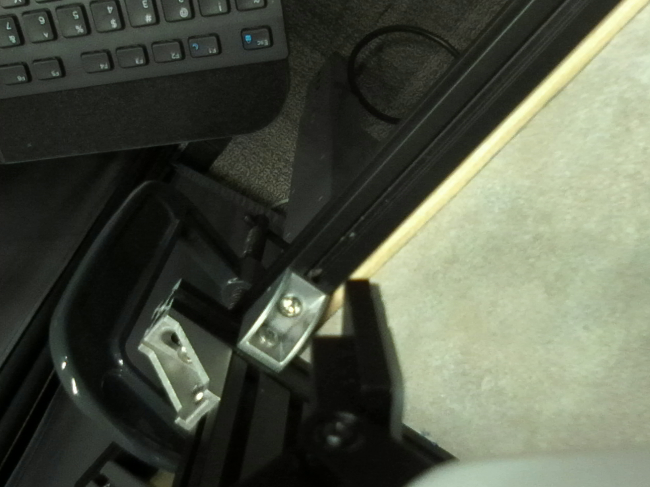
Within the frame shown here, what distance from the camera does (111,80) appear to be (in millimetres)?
387

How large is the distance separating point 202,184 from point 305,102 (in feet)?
0.75

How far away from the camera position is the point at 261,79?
398mm

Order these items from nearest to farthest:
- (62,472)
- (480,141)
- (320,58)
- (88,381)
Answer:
(480,141)
(88,381)
(62,472)
(320,58)

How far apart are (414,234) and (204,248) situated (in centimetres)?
16.8

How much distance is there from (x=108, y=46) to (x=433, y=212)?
22.4 centimetres

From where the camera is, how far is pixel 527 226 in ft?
0.81

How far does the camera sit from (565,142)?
0.760 feet

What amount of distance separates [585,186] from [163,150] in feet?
3.25

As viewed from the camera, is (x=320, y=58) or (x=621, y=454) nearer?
(x=621, y=454)

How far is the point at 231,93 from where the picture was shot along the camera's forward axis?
40.5 centimetres

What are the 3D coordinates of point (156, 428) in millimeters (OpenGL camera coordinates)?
(-68, -75, -278)

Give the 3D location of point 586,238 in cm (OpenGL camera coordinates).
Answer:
(8.9, 0.1, -24.8)

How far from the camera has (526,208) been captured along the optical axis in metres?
0.24

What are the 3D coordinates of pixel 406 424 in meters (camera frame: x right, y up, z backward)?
(0.034, -0.076, -0.293)

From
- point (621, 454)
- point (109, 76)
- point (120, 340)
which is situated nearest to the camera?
point (621, 454)

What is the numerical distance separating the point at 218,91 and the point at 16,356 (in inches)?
15.77

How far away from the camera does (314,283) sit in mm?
262

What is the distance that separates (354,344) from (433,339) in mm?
154

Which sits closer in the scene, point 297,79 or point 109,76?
point 109,76

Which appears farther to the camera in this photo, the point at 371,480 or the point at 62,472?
the point at 62,472

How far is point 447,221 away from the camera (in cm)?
24.7

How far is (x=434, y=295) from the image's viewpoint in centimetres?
26.1
